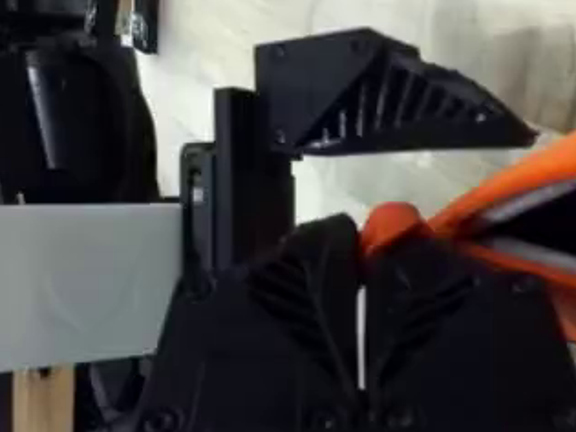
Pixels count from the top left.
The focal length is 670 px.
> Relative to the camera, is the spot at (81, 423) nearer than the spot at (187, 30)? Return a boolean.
False
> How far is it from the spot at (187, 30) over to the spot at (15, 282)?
About 43.9 centimetres.
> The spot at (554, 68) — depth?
It's 28.1 centimetres away.
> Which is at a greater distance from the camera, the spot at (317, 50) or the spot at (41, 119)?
It would be the spot at (41, 119).
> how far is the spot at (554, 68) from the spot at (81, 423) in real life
Roughly 153.6 centimetres in a straight line.
